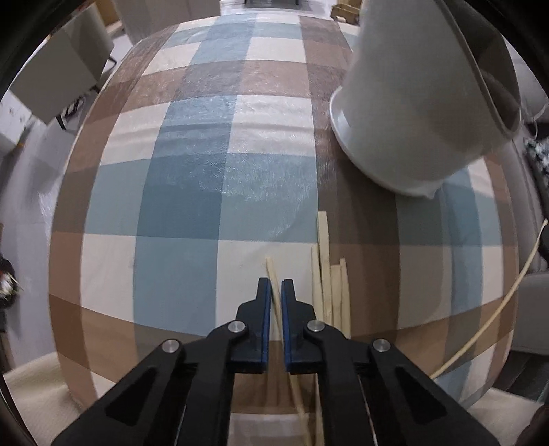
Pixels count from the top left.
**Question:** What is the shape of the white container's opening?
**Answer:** The opening of the white container is rounded.

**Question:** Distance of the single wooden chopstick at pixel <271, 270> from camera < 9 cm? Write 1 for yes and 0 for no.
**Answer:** 0

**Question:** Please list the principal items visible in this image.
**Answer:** The image shows a black gripper, several thin pale sticks, a white container and a table with a checked surface.

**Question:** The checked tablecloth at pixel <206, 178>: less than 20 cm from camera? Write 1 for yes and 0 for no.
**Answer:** 1

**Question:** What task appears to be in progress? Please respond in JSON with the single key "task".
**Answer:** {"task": "picking up thin pale sticks from the table"}

